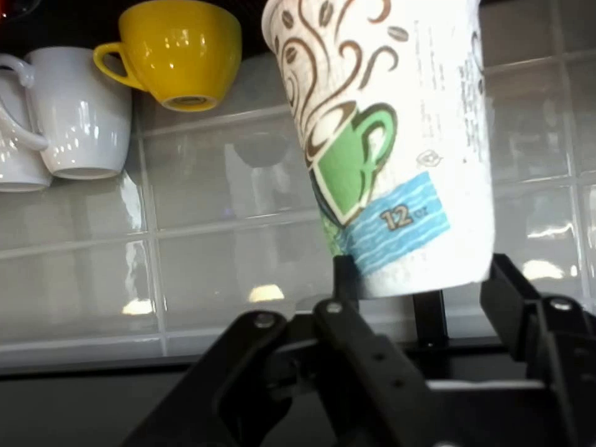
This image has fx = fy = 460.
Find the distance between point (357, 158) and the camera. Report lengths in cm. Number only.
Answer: 14.8
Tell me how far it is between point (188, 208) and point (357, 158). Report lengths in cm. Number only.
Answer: 34.3
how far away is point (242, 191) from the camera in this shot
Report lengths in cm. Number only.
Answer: 44.8
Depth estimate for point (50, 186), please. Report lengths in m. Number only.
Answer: 0.510
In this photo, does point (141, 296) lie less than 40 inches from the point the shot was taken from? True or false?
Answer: true
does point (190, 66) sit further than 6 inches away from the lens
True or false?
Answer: true
